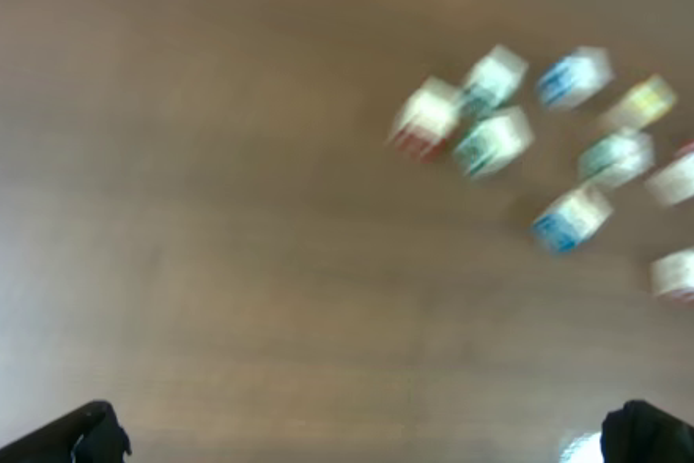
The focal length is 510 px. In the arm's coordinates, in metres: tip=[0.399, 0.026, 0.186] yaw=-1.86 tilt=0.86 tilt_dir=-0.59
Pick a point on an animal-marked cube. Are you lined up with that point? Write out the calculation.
Animal-marked cube: pixel (690, 271)
Where the gripper would land if lowered straight down: (245, 432)
Gap right in the picture ≈ 0.319 m
Gap up in the picture ≈ 0.119 m
Picture right, in the arm's axes = (cos(yaw), sin(yaw)) = (cos(-1.86), sin(-1.86)) = (-0.285, -0.958)
Picture up, in the arm's axes = (-sin(yaw), cos(yaw)) = (0.958, -0.285)
Move = gap right · picture right + gap up · picture up = 0.319 · (-0.285, -0.958) + 0.119 · (0.958, -0.285) = (0.023, -0.340) m
Goal = tip + move = (0.399, 0.026) + (0.023, -0.340) = (0.422, -0.314) m
Length of the move = √(0.023² + (-0.340)²) = 0.341 m
Lined up (within 0.02 m)? 0.341 ≥ 0.02, so no
